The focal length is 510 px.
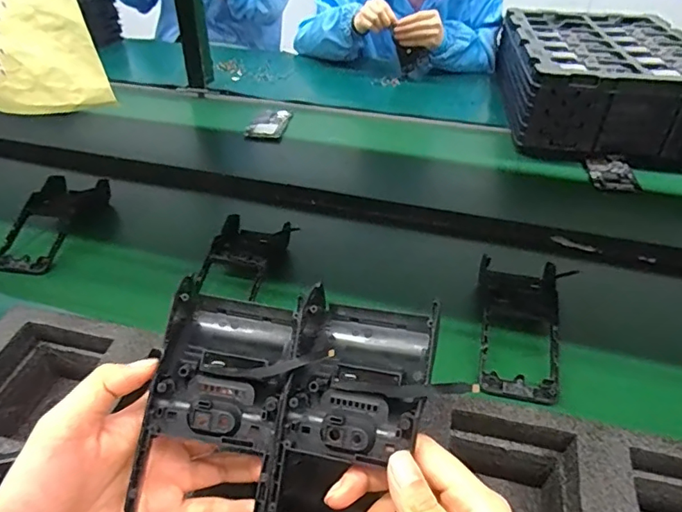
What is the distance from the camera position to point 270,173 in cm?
90.5

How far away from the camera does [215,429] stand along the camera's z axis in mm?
266

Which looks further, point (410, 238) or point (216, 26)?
point (216, 26)

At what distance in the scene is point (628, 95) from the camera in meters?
0.813

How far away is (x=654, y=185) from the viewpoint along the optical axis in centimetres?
81.1

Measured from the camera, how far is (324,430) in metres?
0.264

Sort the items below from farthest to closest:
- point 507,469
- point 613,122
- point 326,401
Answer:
1. point 613,122
2. point 507,469
3. point 326,401

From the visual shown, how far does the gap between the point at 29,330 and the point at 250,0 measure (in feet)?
4.070

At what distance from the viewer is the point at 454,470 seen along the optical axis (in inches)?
9.74

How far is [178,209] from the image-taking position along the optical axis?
0.730 meters

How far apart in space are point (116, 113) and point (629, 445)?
1031 millimetres

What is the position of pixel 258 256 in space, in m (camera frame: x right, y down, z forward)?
(-0.097, 0.002, 0.595)

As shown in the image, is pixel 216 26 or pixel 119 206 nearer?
pixel 119 206

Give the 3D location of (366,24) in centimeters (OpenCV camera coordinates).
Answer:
(5.2, -48.8, 112.3)

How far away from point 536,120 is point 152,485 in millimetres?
788

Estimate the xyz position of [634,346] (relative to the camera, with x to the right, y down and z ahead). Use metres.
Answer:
(0.360, 0.112, 0.638)

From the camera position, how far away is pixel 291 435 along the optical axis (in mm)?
267

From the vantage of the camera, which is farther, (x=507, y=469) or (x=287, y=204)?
(x=287, y=204)

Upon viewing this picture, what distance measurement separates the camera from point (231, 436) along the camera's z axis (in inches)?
10.54

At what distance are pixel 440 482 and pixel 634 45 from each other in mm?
1049

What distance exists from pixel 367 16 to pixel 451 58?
206mm

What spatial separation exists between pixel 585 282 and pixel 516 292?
0.460ft

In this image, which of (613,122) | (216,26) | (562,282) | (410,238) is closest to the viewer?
(562,282)
